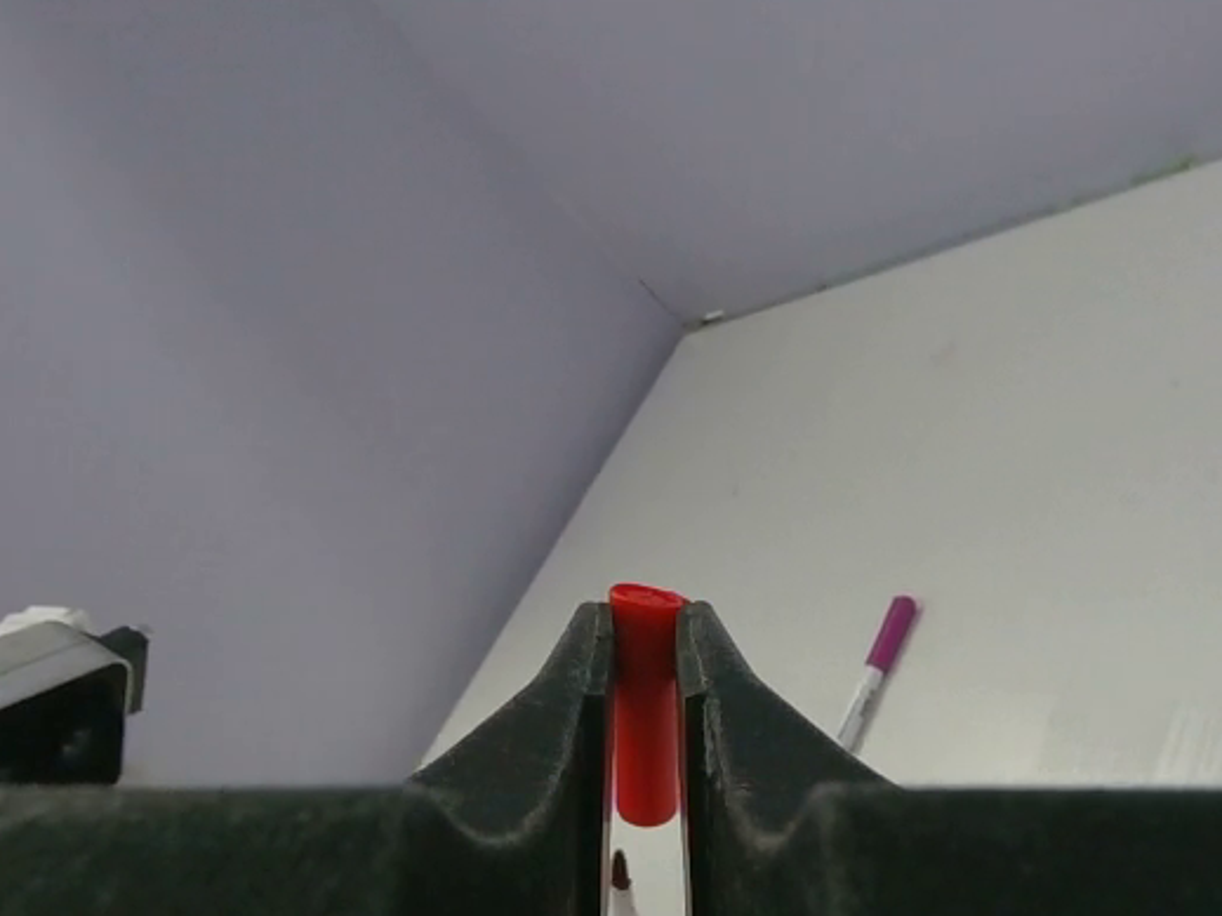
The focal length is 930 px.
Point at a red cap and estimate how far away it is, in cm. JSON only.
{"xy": [646, 615], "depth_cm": 14.5}
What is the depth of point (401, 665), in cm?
80.6
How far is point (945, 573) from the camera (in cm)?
47.8
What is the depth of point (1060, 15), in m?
0.544
